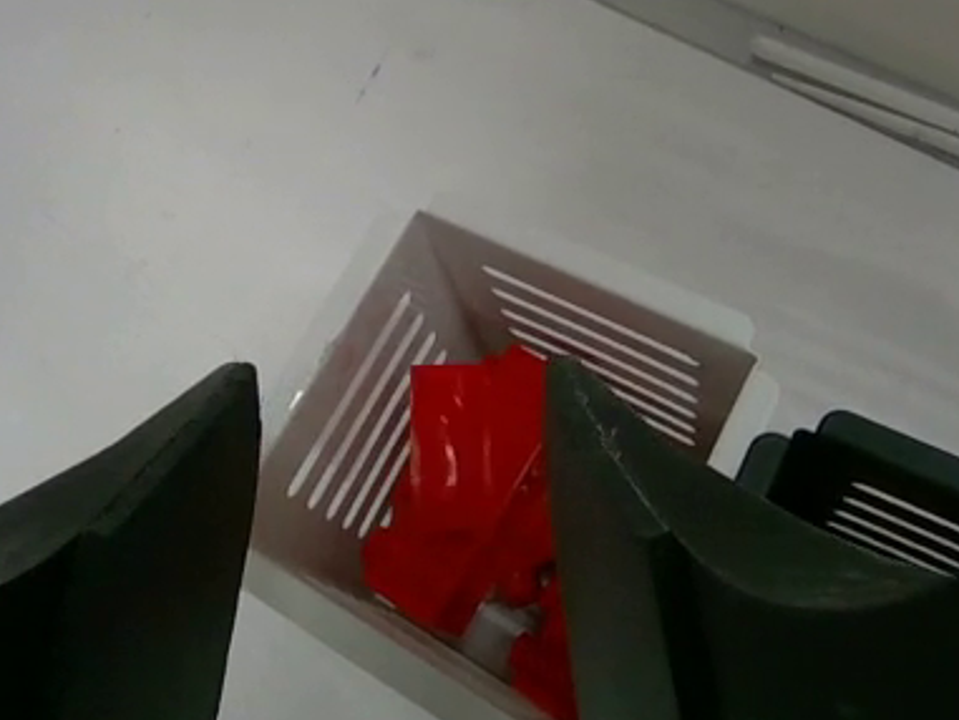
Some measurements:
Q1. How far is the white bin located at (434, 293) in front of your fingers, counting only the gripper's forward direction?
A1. about 2.2 inches

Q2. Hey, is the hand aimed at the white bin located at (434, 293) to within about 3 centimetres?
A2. no

